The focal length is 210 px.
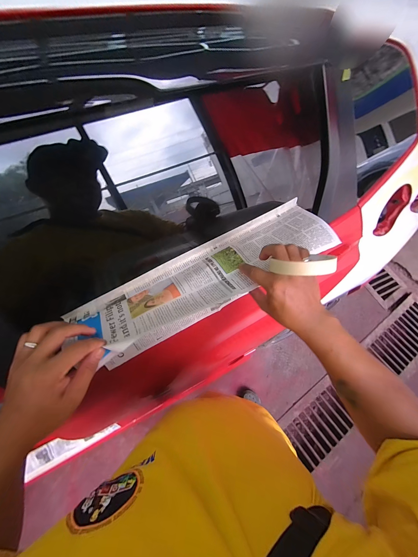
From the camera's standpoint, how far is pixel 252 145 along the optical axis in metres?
2.157

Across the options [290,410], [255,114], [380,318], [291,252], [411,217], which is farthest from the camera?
[255,114]

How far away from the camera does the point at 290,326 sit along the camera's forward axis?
33.9 centimetres

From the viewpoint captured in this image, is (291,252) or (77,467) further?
(77,467)

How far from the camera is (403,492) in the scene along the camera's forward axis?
216 mm

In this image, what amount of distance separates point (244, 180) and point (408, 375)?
6.128 feet

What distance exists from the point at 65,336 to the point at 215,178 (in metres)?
1.659

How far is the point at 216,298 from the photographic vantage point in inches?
13.93

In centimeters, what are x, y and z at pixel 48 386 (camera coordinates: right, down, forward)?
(-18.5, 12.4, 24.7)

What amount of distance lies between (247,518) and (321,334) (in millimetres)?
227

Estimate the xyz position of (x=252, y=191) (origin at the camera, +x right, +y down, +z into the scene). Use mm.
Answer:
(386, -765, 1884)

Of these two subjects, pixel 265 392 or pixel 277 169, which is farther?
pixel 277 169

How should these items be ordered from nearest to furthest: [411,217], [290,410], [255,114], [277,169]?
[411,217]
[290,410]
[277,169]
[255,114]

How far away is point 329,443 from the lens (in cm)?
119.8

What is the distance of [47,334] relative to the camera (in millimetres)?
278

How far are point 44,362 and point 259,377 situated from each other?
130.6cm

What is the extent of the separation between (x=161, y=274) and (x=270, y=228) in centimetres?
25.0

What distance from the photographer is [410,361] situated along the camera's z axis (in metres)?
1.401

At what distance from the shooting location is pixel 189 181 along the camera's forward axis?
1620mm

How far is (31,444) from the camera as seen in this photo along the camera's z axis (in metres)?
0.257

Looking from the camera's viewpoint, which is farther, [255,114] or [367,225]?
[255,114]

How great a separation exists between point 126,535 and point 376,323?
72.27 inches

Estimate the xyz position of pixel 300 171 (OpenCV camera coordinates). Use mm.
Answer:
(690, -803, 1604)
